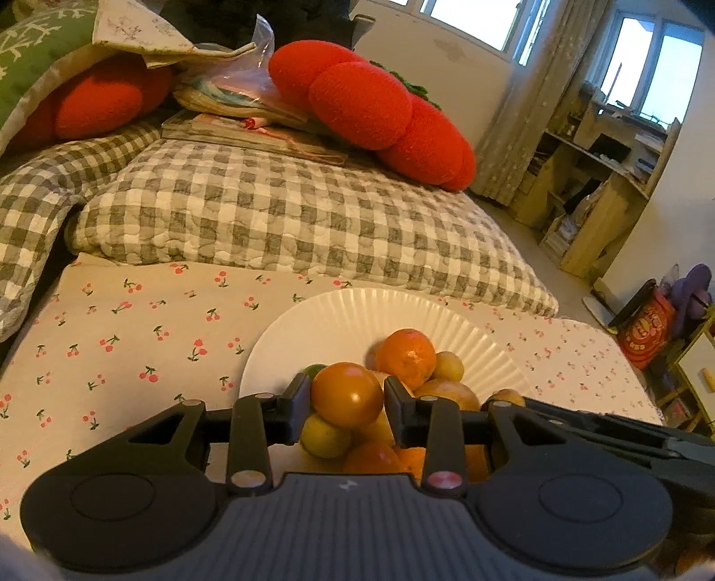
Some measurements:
please estimate depth for the surface at [112, 307] Answer: 0.218m
What's the camera's distance to the surface at [115, 67]? Answer: 0.270m
Looking at this photo, what's the depth of the glossy orange-red round fruit at pixel [344, 388]? Answer: 0.154m
Measure how far the orange at pixel [405, 357] and the grey checked quilt at pixel [291, 223] are from each other. Answer: 0.164m
Let me know the depth of the white fluted plate at pixel [344, 313]. Answer: 0.242m
i need the depth for the grey checked quilt at pixel [291, 223] Answer: 0.295m
Looking at this photo, what's the depth of the orange at pixel [405, 357]? Answer: 0.209m
What's the distance from my viewpoint to the surface at [487, 107]? Answer: 1.870m
